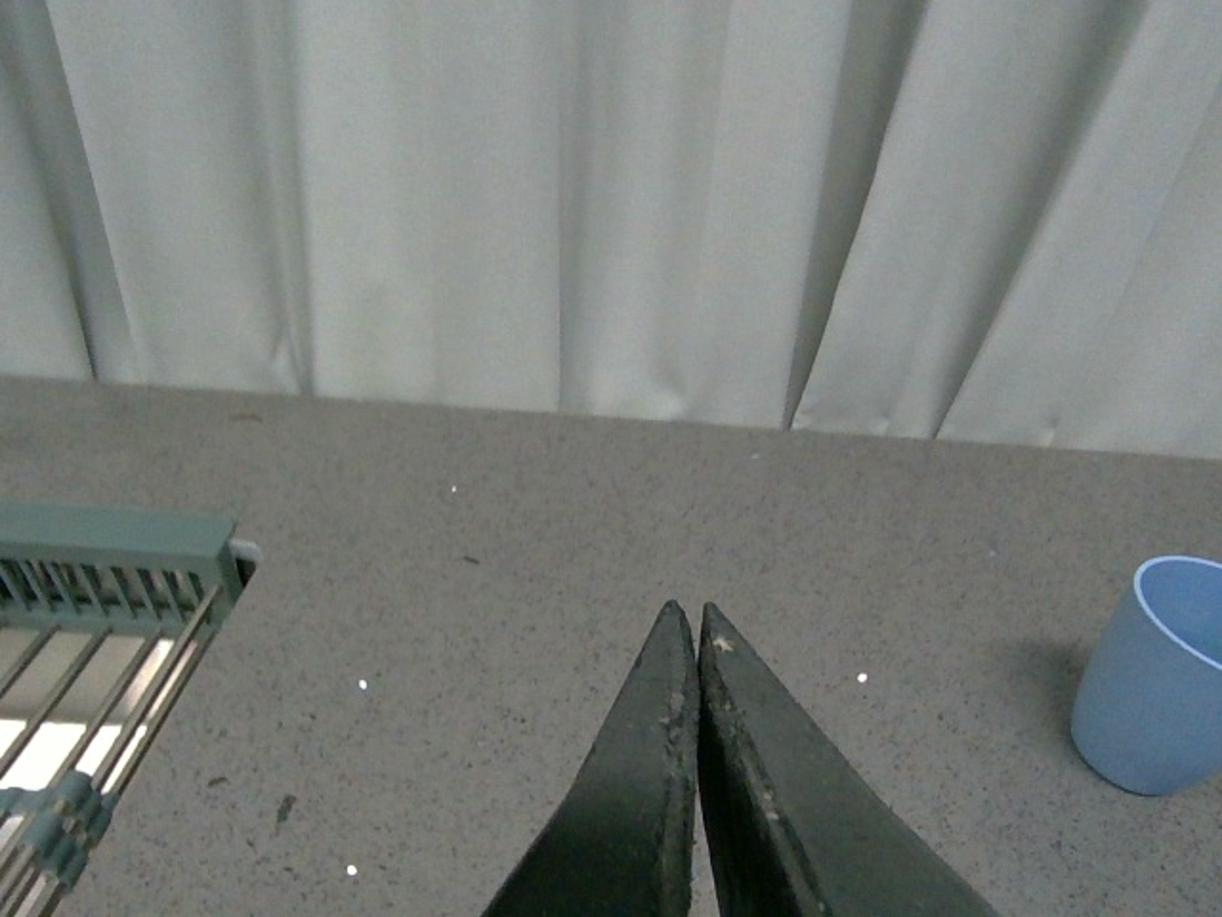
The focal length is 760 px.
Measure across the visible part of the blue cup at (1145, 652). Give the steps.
Physical size ≈ 11.6 cm
Edges: (1145, 560), (1145, 795)
Apparent size = 795 − 560 = 235 px
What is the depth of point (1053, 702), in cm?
41.4
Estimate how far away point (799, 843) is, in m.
0.061
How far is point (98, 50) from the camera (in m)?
0.482
